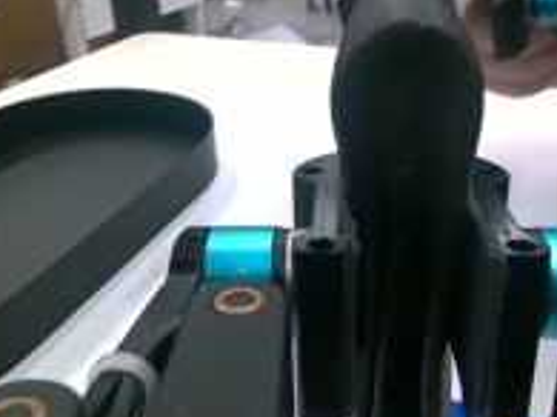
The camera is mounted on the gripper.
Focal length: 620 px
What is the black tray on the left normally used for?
Holding or carrying items
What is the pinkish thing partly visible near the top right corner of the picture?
Part of a person's hand
Depth of the spot @ column 407, row 101 from the viewer? Round it.
Around 3 in
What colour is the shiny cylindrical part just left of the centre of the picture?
Turquoise blue
